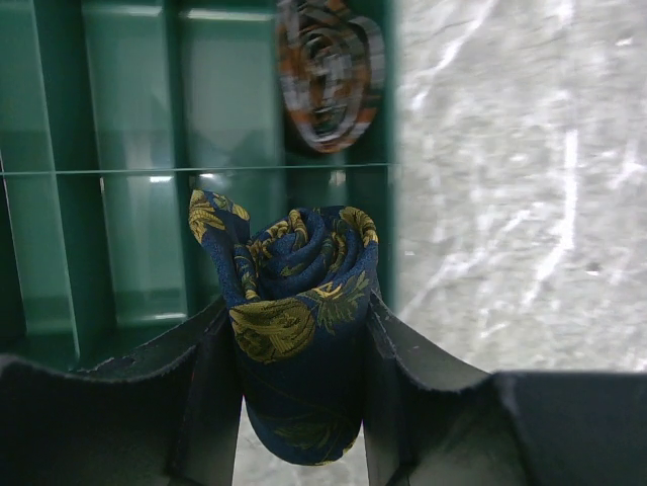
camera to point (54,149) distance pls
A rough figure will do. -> 206 mm from the camera.
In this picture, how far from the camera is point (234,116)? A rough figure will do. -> 278 mm or so.
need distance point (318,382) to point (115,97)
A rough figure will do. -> ~245 mm
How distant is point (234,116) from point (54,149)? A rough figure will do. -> 114 mm or so.
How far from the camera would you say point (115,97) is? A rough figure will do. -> It's 262 mm away.
